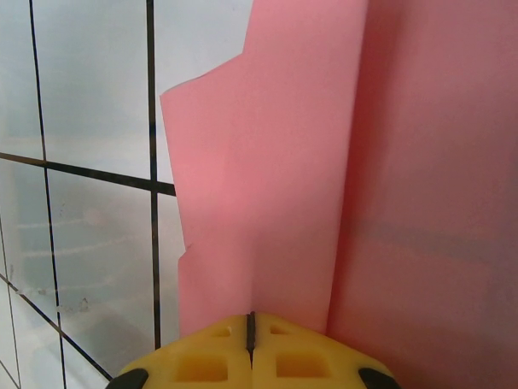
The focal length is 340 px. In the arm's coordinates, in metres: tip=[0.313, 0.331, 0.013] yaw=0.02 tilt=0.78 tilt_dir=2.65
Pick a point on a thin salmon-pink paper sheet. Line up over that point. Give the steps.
Thin salmon-pink paper sheet: pixel (257, 130)
Going straight down, the gripper lands at: (258, 329)
Error right in the image ≈ 0.002 m
Error up in the image ≈ 0.055 m
Image right, in the arm's axes = (cos(yaw), sin(yaw)) = (cos(0.02), sin(0.02)) = (1.000, 0.020)
Image up, in the arm's axes = (-sin(yaw), cos(yaw)) = (-0.020, 1.000)
Move = error right × image right + error up × image up = 0.002 × (1.000, 0.020) + 0.055 × (-0.020, 1.000) = (0.001, 0.055) m
Goal = tip + move = (0.313, 0.331) + (0.001, 0.055) = (0.314, 0.386) m
Distance to move = √(0.001² + 0.055²) = 0.055 m
Already lined up (within 0.02 m)? 0.055 ≥ 0.02, so no
